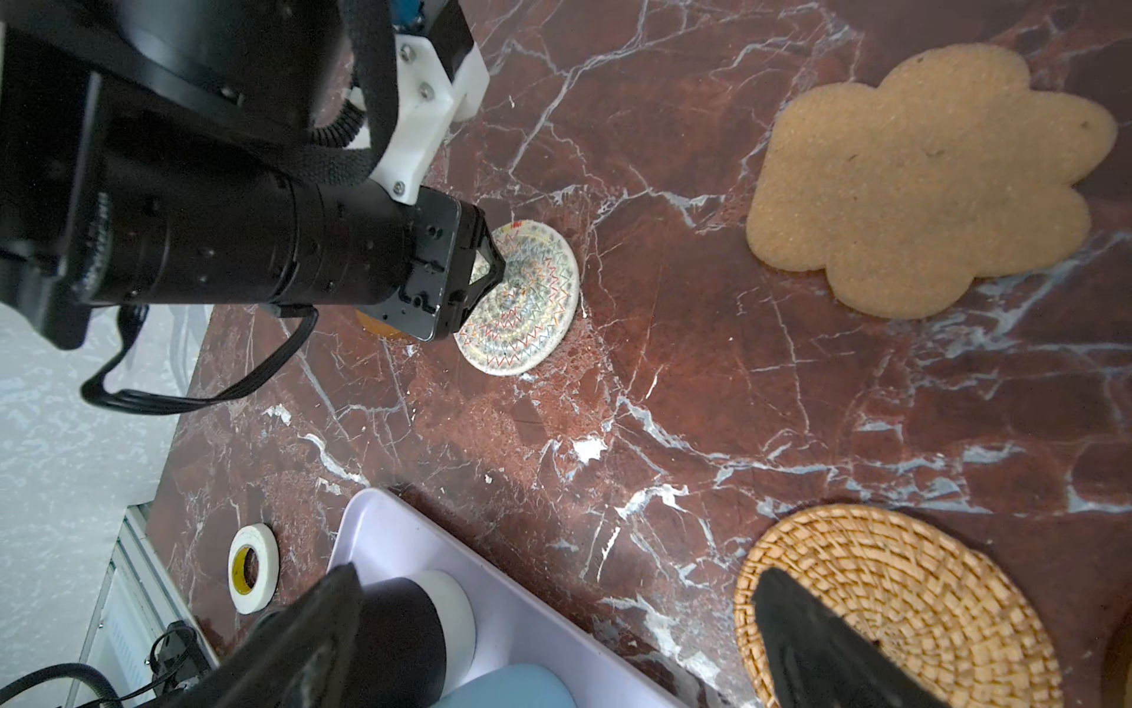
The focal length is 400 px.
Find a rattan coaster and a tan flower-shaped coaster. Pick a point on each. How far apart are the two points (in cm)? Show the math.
Rattan coaster: pixel (921, 593), depth ≈ 16.2 cm
Tan flower-shaped coaster: pixel (914, 193), depth ≈ 18.1 cm
Gap in the image plane ≈ 16.0 cm
Depth gap = 18.1 − 16.2 = 1.9 cm
Distance = √(gap in the image plane² + depth gap²) = √(16.0² + 1.9²) = 16.1 cm
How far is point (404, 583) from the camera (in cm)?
24.7
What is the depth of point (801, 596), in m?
0.079
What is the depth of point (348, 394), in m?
0.361
